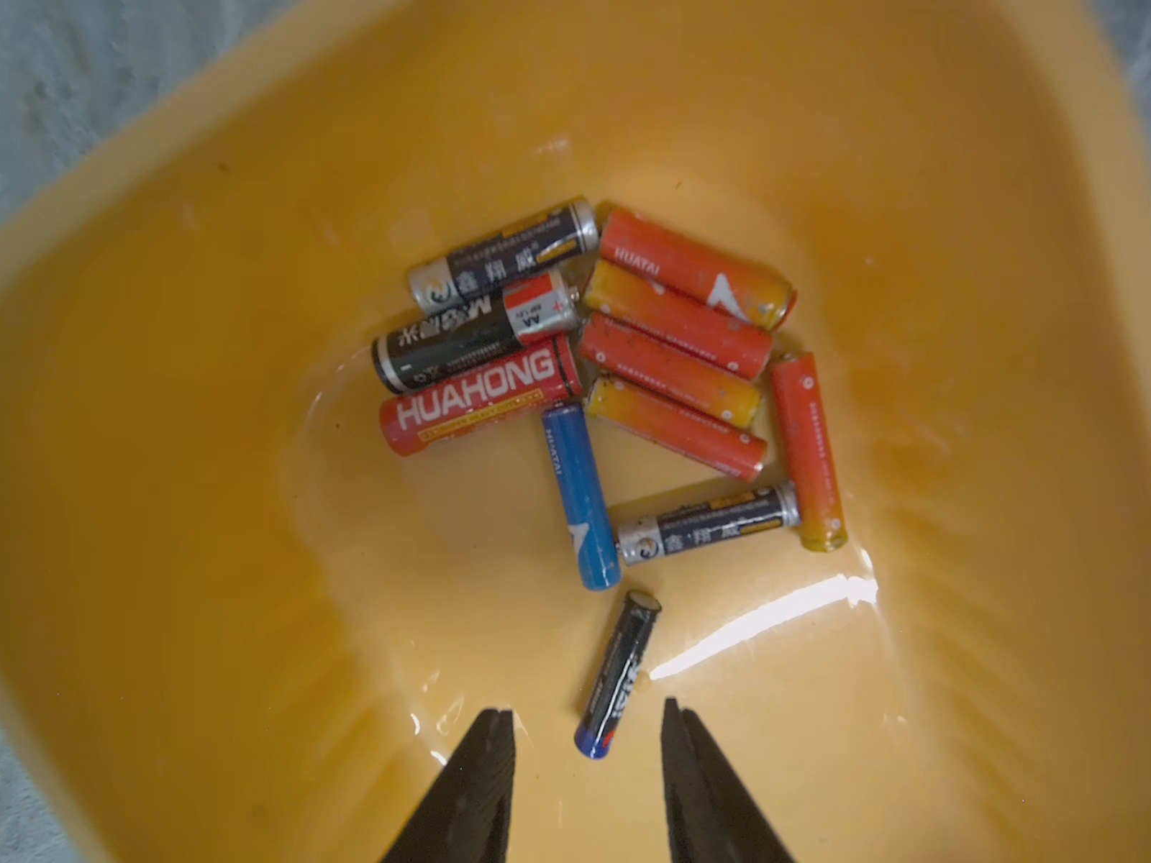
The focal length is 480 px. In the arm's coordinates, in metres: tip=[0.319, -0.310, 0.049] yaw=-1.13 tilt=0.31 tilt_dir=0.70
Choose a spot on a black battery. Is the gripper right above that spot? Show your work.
Black battery: pixel (634, 624)
Spot straight below the gripper: (603, 631)
Gap right in the image ≈ 0.008 m
Gap up in the image ≈ 0.004 m
Image right, in the arm's axes = (cos(yaw), sin(yaw)) = (cos(-1.13), sin(-1.13)) = (0.427, -0.904)
Image up, in the arm's axes = (-sin(yaw), cos(yaw)) = (0.904, 0.427)
Move = gap right * image right + gap up * image up = 0.008 * (0.427, -0.904) + 0.004 * (0.904, 0.427) = (0.007, -0.006) m
Target = tip + move = (0.319, -0.310) + (0.007, -0.006) = (0.326, -0.316) m
Distance to move = sqrt(0.007^2 + (-0.006)^2) = 0.009 m
Lined up (within 0.02 m)? 0.009 < 0.02, so yes
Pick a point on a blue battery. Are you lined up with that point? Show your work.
Blue battery: pixel (562, 421)
Spot straight below the gripper: (603, 631)
Gap right in the image ≈ -0.010 m
Gap up in the image ≈ 0.052 m
Image right, in the arm's axes = (cos(yaw), sin(yaw)) = (cos(-1.13), sin(-1.13)) = (0.427, -0.904)
Image up, in the arm's axes = (-sin(yaw), cos(yaw)) = (0.904, 0.427)
Move = gap right * image right + gap up * image up = -0.010 * (0.427, -0.904) + 0.052 * (0.904, 0.427) = (0.043, 0.031) m
Target = tip + move = (0.319, -0.310) + (0.043, 0.031) = (0.362, -0.279) m
Distance to move = sqrt(0.043^2 + 0.031^2) = 0.053 m
Lined up (within 0.02 m)? 0.053 >= 0.02, so no
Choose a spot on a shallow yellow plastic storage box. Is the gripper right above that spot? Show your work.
Shallow yellow plastic storage box: pixel (246, 606)
Spot straight below the gripper: (603, 631)
Gap right in the image ≈ -0.080 m
Gap up in the image ≈ 0.014 m
Image right, in the arm's axes = (cos(yaw), sin(yaw)) = (cos(-1.13), sin(-1.13)) = (0.427, -0.904)
Image up, in the arm's axes = (-sin(yaw), cos(yaw)) = (0.904, 0.427)
Move = gap right * image right + gap up * image up = -0.080 * (0.427, -0.904) + 0.014 * (0.904, 0.427) = (-0.022, 0.078) m
Target = tip + move = (0.319, -0.310) + (-0.022, 0.078) = (0.297, -0.232) m
Distance to move = sqrt((-0.022)^2 + 0.078^2) = 0.081 m
Lined up (within 0.02 m)? 0.081 >= 0.02, so no
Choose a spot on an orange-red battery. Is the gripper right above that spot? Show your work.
Orange-red battery: pixel (793, 370)
Spot straight below the gripper: (603, 631)
Gap right in the image ≈ 0.042 m
Gap up in the image ≈ 0.063 m
Image right, in the arm's axes = (cos(yaw), sin(yaw)) = (cos(-1.13), sin(-1.13)) = (0.427, -0.904)
Image up, in the arm's axes = (-sin(yaw), cos(yaw)) = (0.904, 0.427)
Move = gap right * image right + gap up * image up = 0.042 * (0.427, -0.904) + 0.063 * (0.904, 0.427) = (0.075, -0.011) m
Target = tip + move = (0.319, -0.310) + (0.075, -0.011) = (0.394, -0.321) m
Distance to move = sqrt(0.075^2 + (-0.011)^2) = 0.076 m
Lined up (within 0.02 m)? 0.076 >= 0.02, so no
